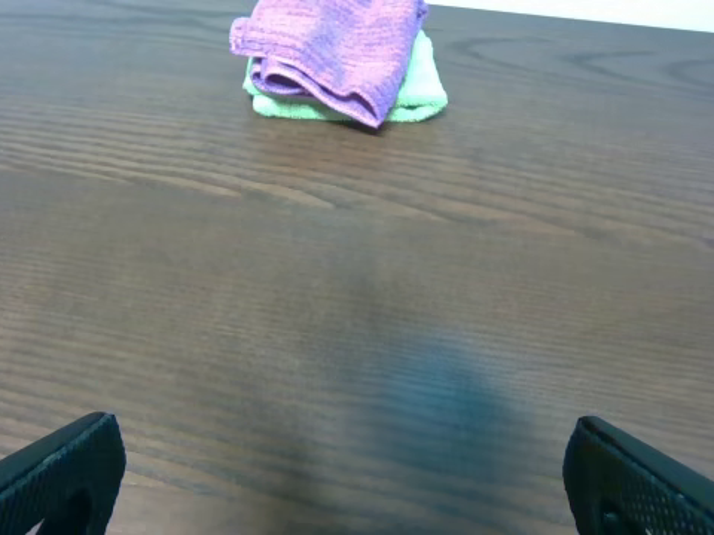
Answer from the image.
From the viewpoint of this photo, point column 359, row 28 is 378 mm away.
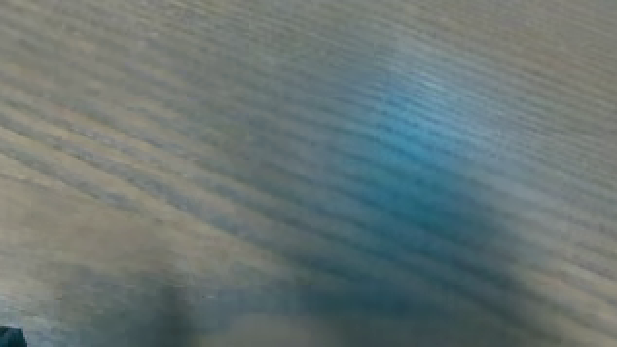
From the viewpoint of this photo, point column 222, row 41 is 216 mm away.
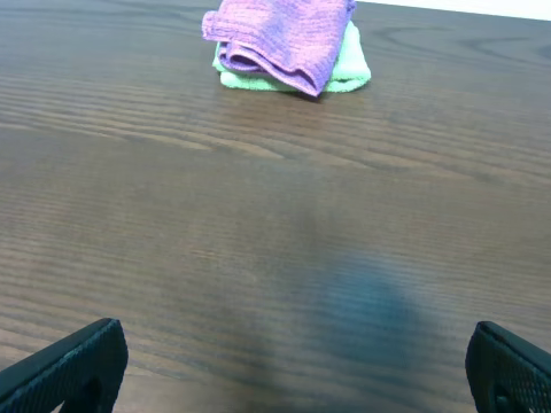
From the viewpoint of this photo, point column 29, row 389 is 65 mm away.
